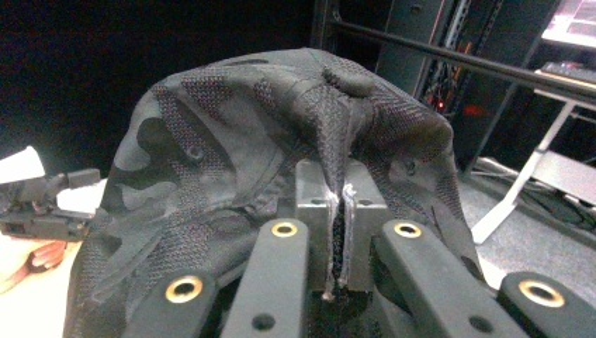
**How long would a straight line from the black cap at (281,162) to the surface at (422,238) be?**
6.4 cm

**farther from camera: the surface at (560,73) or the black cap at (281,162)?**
The surface at (560,73)

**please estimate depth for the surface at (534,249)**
142.4 cm

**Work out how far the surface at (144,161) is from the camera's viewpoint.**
12.2 cm

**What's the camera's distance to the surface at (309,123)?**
10.4 cm

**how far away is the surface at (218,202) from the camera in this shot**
11.4 cm

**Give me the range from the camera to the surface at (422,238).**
7.1 cm

